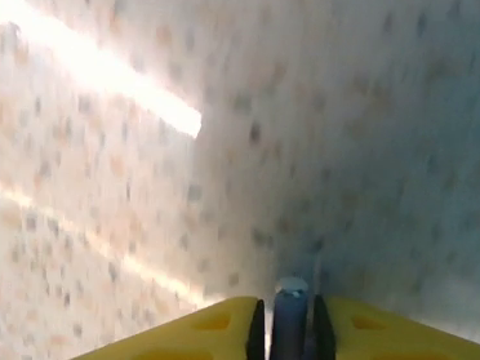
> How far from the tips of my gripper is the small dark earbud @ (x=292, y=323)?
0.8 cm.
